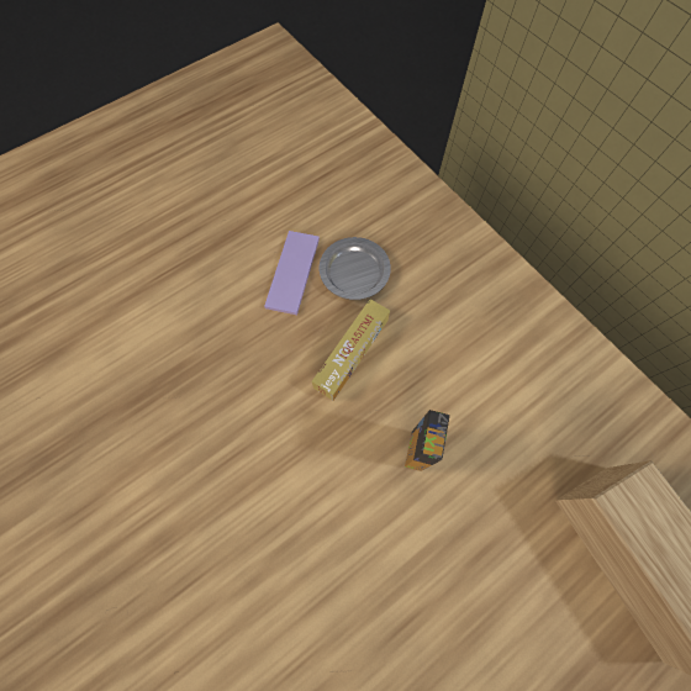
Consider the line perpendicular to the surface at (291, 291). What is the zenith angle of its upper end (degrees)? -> 0
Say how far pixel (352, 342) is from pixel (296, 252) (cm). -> 9.5
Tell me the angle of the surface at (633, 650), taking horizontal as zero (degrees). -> 0
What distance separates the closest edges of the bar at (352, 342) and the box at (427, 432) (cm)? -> 5.7
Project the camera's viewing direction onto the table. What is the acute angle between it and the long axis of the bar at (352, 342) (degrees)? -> 33
